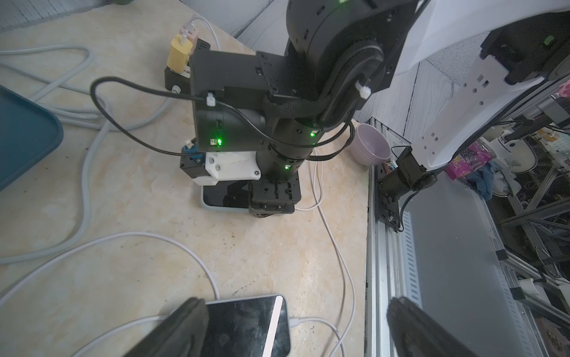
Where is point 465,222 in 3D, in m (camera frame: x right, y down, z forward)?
(0.560, 0.101, 0.642)

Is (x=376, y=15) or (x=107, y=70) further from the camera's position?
(x=107, y=70)

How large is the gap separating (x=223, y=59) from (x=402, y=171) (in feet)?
1.457

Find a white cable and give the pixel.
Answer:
[297,322]

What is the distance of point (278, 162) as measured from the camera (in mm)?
225

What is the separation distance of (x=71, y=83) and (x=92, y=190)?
0.181 metres

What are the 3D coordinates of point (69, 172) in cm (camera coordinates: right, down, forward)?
(-27.9, -1.8, 25.0)

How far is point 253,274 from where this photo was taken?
29.0 cm

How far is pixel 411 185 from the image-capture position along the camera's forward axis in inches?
17.49

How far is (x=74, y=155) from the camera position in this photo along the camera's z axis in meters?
0.261

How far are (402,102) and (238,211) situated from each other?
642 millimetres

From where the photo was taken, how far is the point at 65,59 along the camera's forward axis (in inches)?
12.54

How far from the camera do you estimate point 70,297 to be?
20.4cm

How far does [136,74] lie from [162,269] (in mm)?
333

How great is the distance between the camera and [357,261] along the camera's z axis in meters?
0.383

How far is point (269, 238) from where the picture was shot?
326mm

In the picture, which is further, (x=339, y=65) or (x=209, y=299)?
(x=209, y=299)

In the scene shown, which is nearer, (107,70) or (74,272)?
(74,272)
